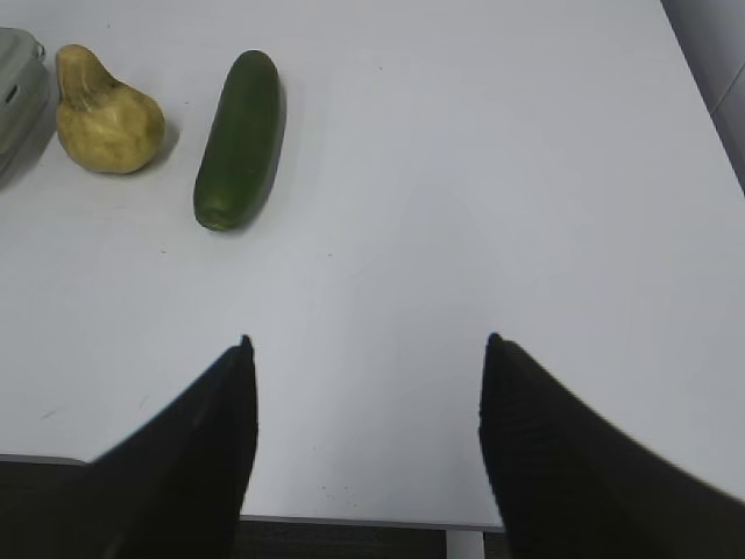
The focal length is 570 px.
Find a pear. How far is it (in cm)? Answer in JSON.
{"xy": [107, 120], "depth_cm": 39.0}
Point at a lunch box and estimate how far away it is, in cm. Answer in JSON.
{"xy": [16, 100], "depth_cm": 40.9}
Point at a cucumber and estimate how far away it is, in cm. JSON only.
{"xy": [238, 138], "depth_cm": 40.3}
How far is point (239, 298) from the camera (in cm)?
37.6
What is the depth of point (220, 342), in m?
0.358
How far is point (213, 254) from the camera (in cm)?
39.4
